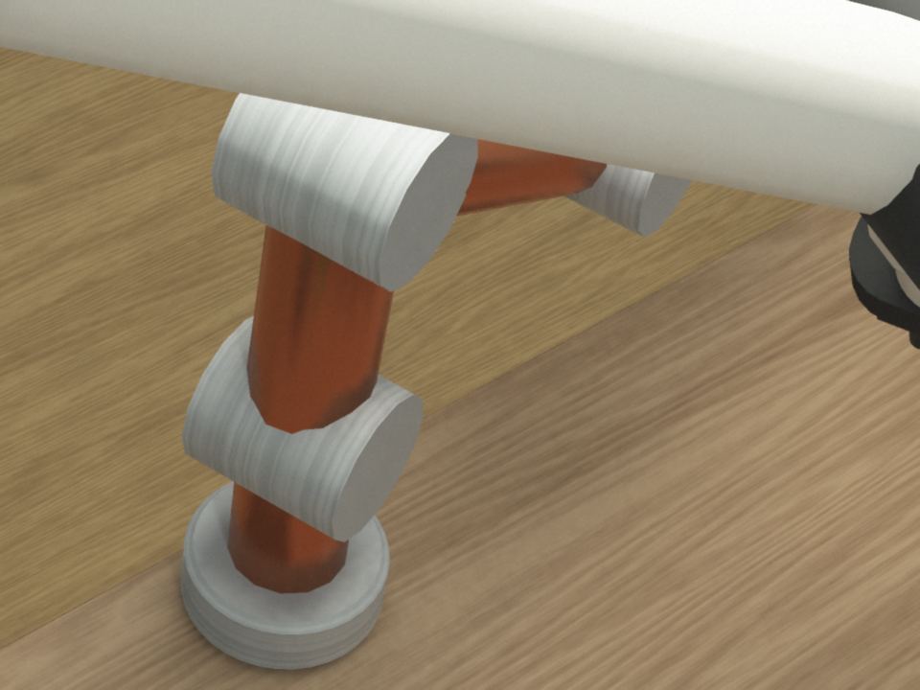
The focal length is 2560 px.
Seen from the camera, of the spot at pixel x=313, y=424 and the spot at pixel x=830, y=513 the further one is the spot at pixel x=830, y=513.
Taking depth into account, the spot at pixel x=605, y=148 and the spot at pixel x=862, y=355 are 62 centimetres apart.
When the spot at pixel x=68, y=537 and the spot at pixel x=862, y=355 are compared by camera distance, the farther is the spot at pixel x=68, y=537.
